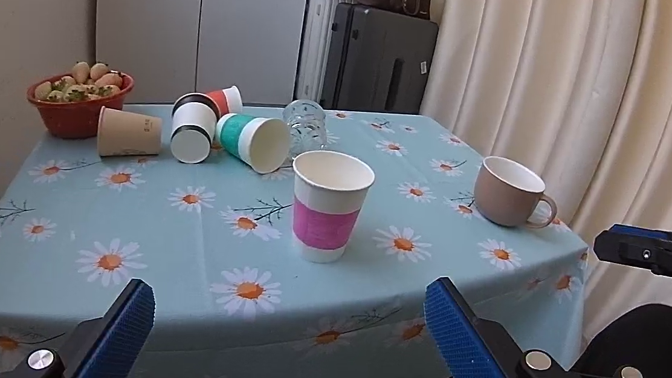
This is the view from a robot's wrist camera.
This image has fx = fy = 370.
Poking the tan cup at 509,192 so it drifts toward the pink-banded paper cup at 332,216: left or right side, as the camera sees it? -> right
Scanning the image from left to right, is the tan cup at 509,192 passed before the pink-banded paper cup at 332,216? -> no
